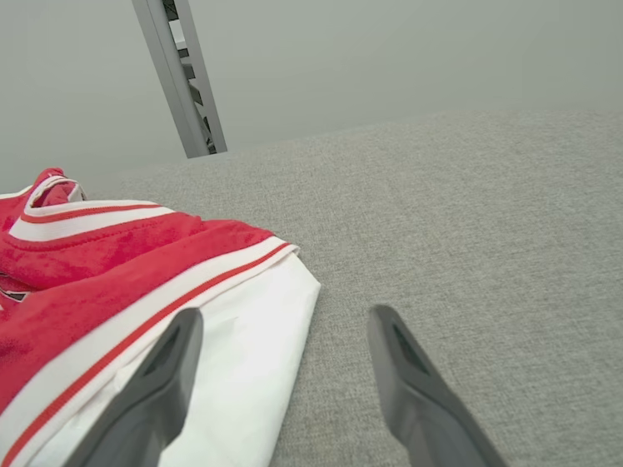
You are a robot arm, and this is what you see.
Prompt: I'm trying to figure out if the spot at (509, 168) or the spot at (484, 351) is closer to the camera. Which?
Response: spot at (484, 351)

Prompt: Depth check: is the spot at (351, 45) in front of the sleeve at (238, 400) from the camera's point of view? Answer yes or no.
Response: no

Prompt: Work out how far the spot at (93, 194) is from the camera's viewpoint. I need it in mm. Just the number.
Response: 319

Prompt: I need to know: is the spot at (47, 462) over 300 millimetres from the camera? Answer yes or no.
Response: no

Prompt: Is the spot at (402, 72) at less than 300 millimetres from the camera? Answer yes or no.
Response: no

